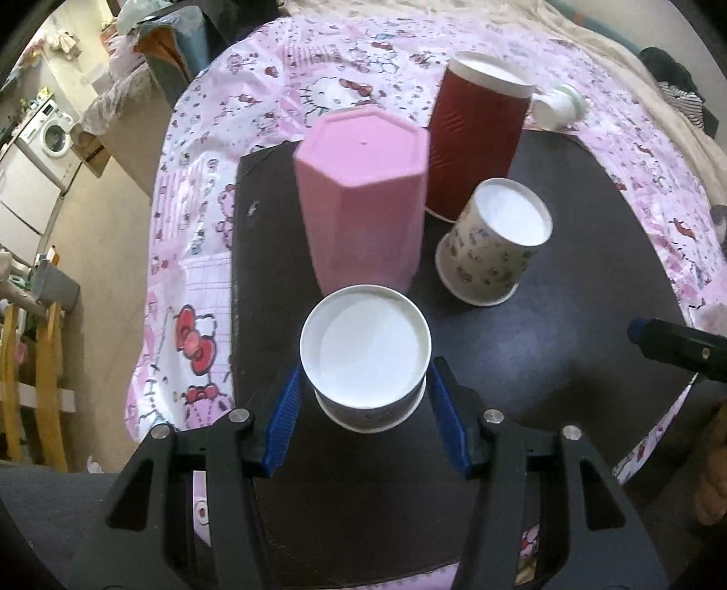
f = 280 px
Q: How much is the distance from point <417, 498> to point <218, 423>? Measure in centimeters.
A: 13.3 cm
Q: Has point <387, 63> got more than 60 cm of space between it and the camera? Yes or no?
A: no
Q: Is point <218, 423> nearer to the camera than point <417, 498>, or the other way round?
A: point <218, 423>
Q: how far away is point <406, 381> from the camera in this shot
Measure in centimeters.
A: 9.8 cm
